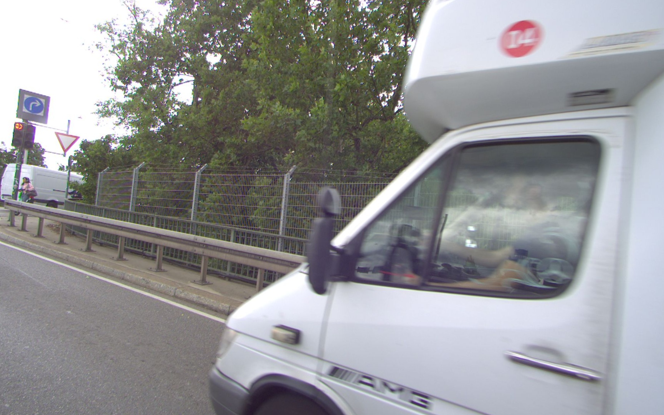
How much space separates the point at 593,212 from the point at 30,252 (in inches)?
419

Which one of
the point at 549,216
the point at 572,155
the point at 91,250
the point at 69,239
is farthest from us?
the point at 69,239

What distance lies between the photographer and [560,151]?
1.45 m

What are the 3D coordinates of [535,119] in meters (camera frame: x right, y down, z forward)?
(0.74, -0.30, 1.39)

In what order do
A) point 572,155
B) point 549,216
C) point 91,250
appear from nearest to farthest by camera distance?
point 572,155, point 549,216, point 91,250

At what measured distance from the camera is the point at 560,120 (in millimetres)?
1353

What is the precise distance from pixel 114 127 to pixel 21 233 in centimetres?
1086

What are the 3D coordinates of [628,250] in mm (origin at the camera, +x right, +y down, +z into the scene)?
(945, 132, 1214)

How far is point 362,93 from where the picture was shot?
4.25 ft

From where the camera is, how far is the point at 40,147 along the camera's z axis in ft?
144

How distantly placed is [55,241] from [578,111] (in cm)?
1178

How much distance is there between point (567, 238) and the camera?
1.62 metres

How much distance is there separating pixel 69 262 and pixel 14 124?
8.98 m

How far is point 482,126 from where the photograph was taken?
1416 mm

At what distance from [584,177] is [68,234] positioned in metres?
13.7

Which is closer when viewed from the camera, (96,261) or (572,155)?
(572,155)

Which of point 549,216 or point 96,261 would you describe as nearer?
point 549,216

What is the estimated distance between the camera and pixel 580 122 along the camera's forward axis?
1335 mm

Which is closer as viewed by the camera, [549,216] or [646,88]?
[646,88]

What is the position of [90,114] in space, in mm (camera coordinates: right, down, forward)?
(-12697, -4701, 19935)

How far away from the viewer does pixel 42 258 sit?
7.99 m

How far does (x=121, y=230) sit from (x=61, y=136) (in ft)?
30.6

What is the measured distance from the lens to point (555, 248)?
156cm
